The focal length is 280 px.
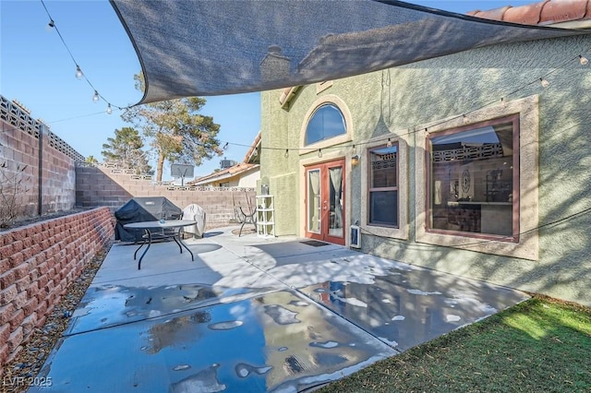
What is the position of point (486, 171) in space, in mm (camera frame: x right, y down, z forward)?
(3305, -440, 4809)

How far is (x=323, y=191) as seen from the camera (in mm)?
8523

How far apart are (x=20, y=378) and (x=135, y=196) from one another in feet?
36.2

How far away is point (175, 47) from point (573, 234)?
17.3 feet

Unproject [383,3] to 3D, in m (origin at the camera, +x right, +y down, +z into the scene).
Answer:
(0.66, -1.45, 2.08)

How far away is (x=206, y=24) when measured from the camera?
2.10 metres

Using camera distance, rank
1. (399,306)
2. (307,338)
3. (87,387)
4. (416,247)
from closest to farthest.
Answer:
(87,387) < (307,338) < (399,306) < (416,247)

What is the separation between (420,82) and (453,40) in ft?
10.4

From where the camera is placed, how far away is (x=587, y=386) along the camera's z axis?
2152 mm

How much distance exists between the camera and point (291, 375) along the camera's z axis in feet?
7.55

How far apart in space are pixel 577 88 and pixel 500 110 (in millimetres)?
867

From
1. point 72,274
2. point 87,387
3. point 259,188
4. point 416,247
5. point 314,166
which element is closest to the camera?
point 87,387

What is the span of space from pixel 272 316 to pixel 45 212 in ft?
20.1

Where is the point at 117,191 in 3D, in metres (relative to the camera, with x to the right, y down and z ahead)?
(-7.53, -0.22, 11.76)

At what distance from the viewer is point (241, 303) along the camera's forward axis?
3.79 m

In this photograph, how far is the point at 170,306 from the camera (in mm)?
3742

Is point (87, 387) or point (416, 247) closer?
point (87, 387)

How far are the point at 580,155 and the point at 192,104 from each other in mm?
20216

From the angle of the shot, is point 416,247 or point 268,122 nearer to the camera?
point 416,247

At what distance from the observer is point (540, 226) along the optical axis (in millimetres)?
4047

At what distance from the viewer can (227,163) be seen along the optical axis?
22.5 metres

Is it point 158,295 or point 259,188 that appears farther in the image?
point 259,188

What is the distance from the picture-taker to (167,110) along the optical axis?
63.1ft
